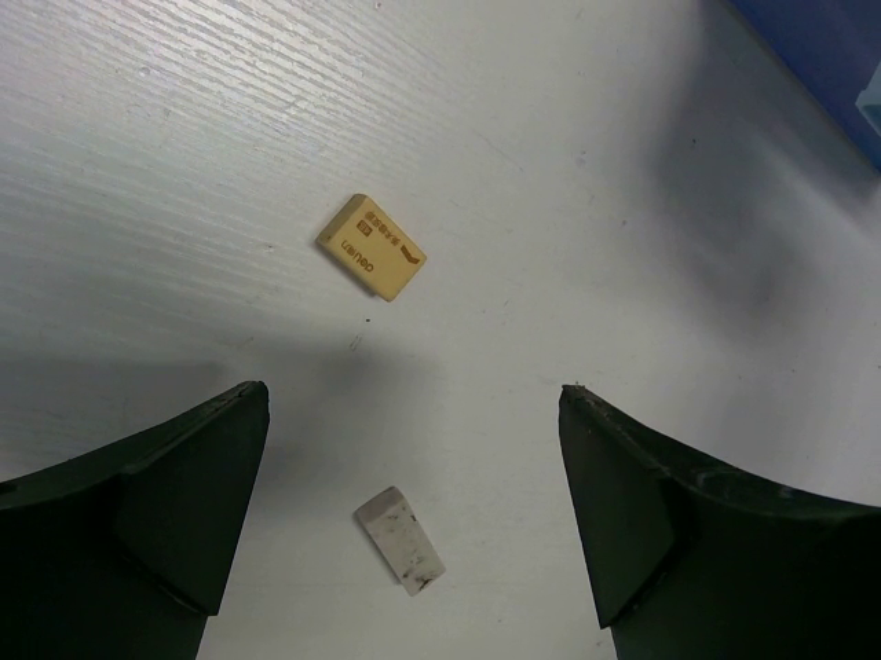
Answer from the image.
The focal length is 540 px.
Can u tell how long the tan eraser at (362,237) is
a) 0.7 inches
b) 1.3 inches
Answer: b) 1.3 inches
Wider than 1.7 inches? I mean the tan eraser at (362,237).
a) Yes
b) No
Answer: b) No
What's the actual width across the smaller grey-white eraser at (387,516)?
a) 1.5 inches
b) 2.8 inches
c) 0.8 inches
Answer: c) 0.8 inches
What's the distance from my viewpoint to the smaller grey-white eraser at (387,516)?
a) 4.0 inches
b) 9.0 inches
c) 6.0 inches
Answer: b) 9.0 inches
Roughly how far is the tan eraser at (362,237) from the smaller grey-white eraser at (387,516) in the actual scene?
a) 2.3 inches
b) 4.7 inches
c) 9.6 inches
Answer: b) 4.7 inches
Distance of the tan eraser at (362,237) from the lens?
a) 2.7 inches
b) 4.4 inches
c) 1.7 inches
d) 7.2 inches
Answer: d) 7.2 inches
